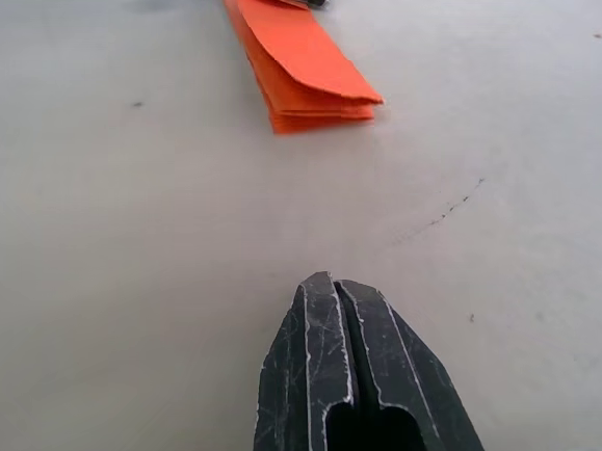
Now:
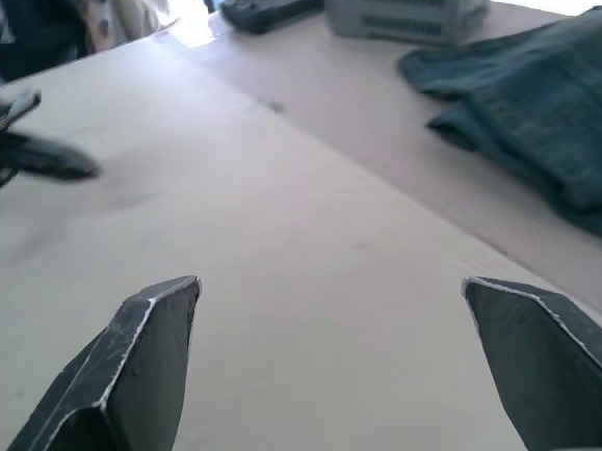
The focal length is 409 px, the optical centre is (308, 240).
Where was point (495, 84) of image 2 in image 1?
out of view
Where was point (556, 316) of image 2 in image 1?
on the gripper
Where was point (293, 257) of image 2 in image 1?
[507, 29]
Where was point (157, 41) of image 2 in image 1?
out of view
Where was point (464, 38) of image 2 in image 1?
out of view
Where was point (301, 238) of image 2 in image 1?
[507, 14]
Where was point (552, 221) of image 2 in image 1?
out of view
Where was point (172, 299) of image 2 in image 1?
on the gripper
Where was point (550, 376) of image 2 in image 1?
on the gripper
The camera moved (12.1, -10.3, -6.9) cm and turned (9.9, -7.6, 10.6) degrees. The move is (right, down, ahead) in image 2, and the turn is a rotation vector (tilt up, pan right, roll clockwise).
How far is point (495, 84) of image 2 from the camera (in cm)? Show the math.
Match in image 1: out of view, so can't triangulate
Depth ≈ 34.3 cm
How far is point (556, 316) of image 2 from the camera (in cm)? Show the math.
Match in image 1: it moves with the camera, so can't triangulate
Depth ≈ 7.1 cm
